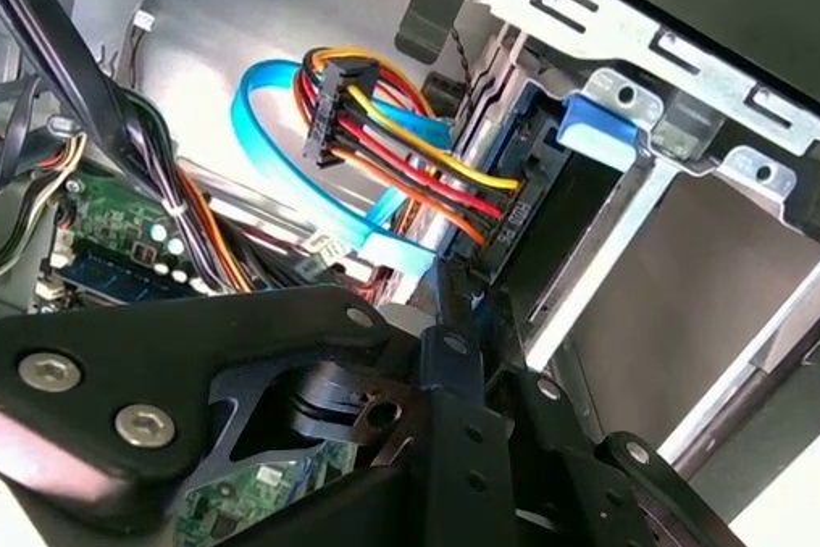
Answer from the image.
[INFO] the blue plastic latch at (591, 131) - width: 1.1 centimetres
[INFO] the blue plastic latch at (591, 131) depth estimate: 13.2 centimetres
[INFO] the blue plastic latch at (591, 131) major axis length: 1.6 centimetres
